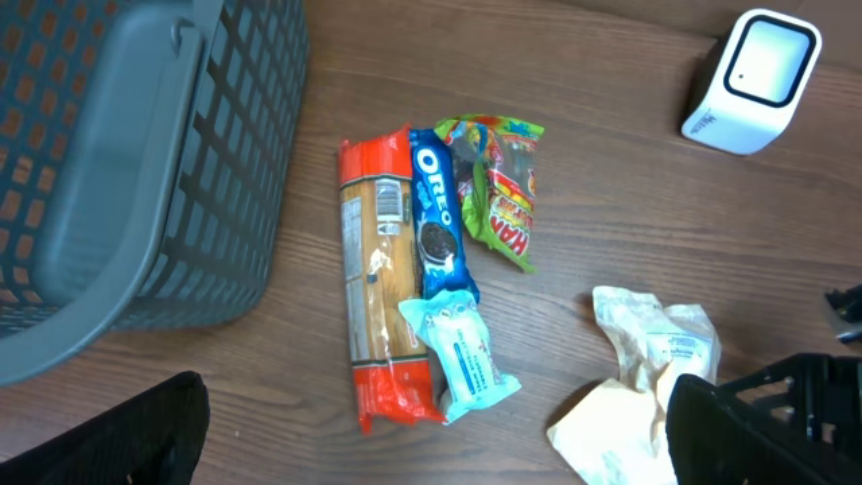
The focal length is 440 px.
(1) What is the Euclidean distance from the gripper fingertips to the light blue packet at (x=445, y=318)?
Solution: Approx. 0.313 metres
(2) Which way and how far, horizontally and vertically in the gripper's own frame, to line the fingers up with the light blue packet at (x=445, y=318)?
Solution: Right 0.012 metres, then down 0.169 metres
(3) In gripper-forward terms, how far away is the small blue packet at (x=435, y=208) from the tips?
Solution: Approx. 0.348 metres
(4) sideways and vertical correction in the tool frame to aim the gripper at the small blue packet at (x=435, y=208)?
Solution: Right 0.003 metres, then down 0.093 metres
